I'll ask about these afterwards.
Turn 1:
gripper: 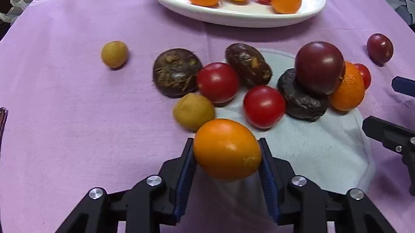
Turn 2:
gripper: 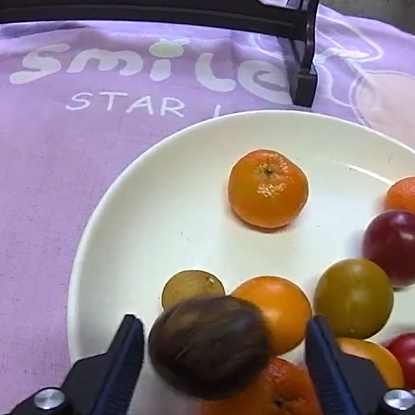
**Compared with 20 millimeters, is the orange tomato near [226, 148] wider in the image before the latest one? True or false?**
true

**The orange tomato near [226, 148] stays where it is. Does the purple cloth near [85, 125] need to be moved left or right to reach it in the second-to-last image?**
right

